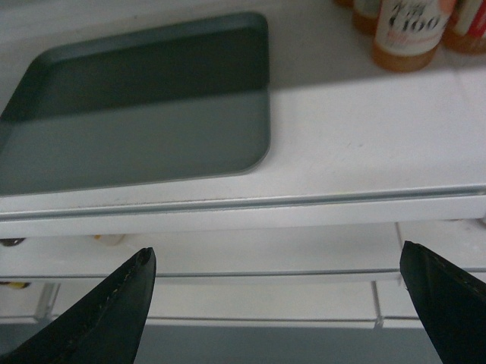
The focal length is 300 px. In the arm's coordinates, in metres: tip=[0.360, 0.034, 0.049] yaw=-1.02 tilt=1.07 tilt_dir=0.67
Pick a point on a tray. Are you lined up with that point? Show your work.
Tray: pixel (145, 114)
Spot straight below the gripper: (298, 316)
Error right in the picture ~ -0.159 m
Error up in the picture ~ 0.216 m
Picture right, in the arm's axes = (cos(yaw), sin(yaw)) = (cos(-1.02), sin(-1.02)) = (0.523, -0.852)
Picture up, in the arm's axes = (-sin(yaw), cos(yaw)) = (0.852, 0.523)
Move = error right * picture right + error up * picture up = -0.159 * (0.523, -0.852) + 0.216 * (0.852, 0.523) = (0.101, 0.248) m
Goal = tip + move = (0.360, 0.034) + (0.101, 0.248) = (0.461, 0.282) m
Length of the move = sqrt(0.101**2 + 0.248**2) = 0.268 m
Lined up (within 0.02 m)? 0.268 >= 0.02, so no
